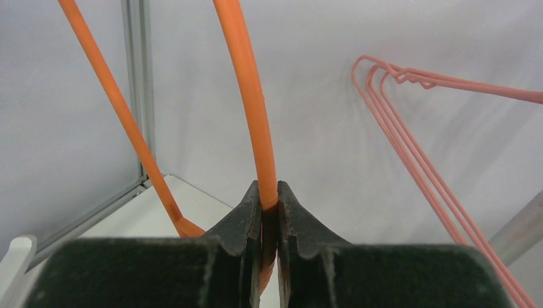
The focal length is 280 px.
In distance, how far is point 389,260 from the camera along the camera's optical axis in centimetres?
3.2

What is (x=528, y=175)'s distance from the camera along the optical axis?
13.18 inches

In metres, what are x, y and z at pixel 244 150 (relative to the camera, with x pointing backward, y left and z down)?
(-0.523, 0.056, -0.007)

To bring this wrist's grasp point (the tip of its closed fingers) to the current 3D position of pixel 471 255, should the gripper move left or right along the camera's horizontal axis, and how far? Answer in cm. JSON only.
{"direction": "right", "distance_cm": 2.5}

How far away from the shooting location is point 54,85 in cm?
41.9

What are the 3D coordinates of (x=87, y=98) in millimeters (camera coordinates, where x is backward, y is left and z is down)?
(-475, 324, -97)

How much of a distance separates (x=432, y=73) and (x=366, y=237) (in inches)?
11.46

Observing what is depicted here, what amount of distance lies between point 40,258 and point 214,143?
34.6cm

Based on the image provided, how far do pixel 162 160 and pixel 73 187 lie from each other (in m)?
0.182

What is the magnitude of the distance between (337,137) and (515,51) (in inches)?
8.78

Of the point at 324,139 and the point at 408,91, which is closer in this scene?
the point at 408,91

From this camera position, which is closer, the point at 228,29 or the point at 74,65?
the point at 228,29

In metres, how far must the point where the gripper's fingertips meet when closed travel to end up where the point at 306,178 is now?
0.343

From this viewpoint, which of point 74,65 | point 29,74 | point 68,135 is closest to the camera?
point 29,74

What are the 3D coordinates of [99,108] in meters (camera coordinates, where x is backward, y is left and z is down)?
(-0.503, 0.320, -0.083)

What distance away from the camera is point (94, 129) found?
511 millimetres

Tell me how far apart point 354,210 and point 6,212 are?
22.10 inches

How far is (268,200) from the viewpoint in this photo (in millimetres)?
107

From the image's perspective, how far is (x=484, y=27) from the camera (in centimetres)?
28.9

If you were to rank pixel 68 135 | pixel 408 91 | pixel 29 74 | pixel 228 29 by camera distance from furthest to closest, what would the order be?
pixel 68 135 > pixel 29 74 > pixel 408 91 > pixel 228 29

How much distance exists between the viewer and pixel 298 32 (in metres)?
0.377

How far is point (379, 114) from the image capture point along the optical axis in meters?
0.378

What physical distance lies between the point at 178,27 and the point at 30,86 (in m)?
0.233

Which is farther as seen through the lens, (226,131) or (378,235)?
(226,131)

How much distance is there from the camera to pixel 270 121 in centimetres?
46.6

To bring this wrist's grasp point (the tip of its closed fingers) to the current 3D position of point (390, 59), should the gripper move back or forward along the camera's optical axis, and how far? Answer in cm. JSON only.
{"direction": "forward", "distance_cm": 19.2}

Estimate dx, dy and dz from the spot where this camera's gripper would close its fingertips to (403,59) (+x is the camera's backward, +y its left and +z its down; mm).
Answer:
(-187, -160, -132)
